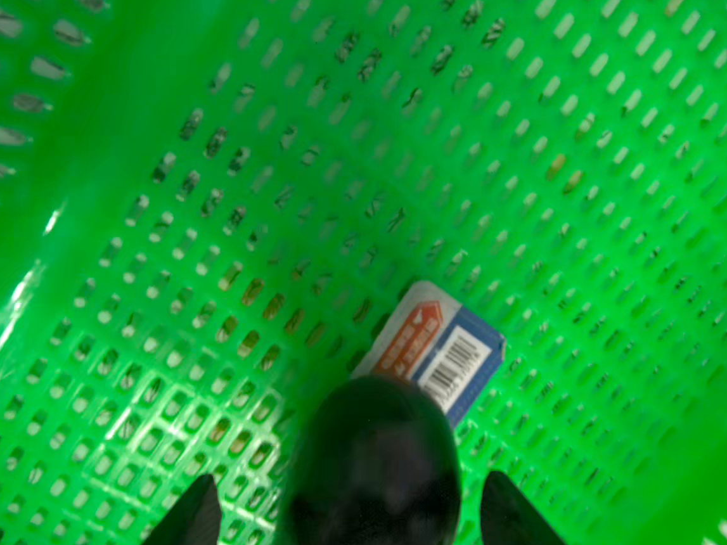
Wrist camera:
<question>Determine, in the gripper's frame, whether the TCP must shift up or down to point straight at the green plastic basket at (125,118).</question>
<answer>up</answer>
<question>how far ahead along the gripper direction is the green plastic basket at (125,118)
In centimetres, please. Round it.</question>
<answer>4cm</answer>
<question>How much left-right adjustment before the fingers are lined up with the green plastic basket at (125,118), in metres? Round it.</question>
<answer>left by 0.05m</answer>
